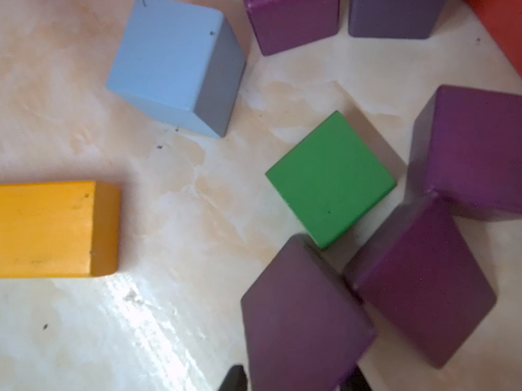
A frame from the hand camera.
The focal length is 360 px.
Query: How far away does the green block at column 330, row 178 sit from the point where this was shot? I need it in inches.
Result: About 4.3 inches from the camera.
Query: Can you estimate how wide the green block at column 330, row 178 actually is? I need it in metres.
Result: Roughly 0.030 metres.
